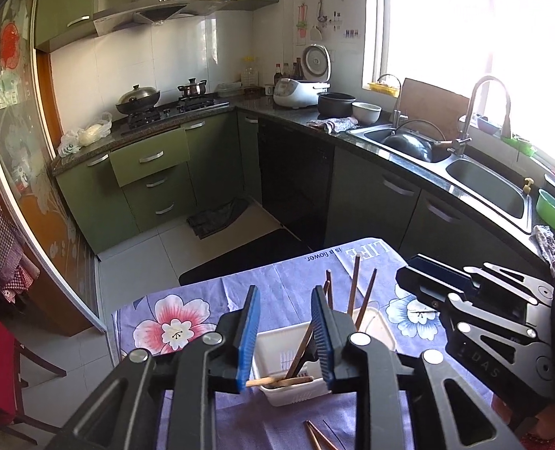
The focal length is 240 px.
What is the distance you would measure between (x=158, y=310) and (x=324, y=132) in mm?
865

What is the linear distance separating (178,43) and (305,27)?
3.221ft

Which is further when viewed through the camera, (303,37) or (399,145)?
(303,37)

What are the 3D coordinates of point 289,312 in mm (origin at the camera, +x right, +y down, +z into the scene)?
(21, 155, 412)

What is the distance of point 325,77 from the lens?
49.75 inches

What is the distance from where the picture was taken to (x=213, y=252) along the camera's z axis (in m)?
1.53

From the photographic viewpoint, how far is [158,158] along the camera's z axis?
1.27m

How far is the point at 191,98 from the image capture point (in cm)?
150.9

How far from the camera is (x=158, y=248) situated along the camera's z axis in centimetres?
156.7

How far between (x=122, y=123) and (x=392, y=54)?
1.89 metres

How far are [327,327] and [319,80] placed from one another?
5.149ft

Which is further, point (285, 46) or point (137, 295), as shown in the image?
point (285, 46)

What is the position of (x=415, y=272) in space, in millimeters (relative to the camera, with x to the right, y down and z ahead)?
(95, 32, 146)

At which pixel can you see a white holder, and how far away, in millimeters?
(275, 354), 237 millimeters

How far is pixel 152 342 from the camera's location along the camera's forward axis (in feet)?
1.17

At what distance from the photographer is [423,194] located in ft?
2.19

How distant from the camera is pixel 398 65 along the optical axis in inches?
42.60

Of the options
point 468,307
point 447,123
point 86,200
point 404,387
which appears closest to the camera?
point 404,387

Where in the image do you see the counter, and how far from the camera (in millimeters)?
[251,104], 1435 millimeters
